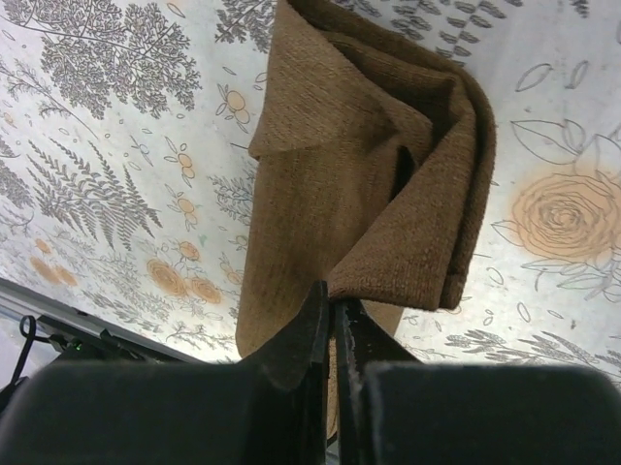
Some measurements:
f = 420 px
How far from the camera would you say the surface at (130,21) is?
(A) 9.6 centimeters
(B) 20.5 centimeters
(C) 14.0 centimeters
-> B
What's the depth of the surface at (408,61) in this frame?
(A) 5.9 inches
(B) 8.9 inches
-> A
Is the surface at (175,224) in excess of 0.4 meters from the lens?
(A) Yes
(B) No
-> B
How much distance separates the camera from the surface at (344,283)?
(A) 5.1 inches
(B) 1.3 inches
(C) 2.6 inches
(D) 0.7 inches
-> A
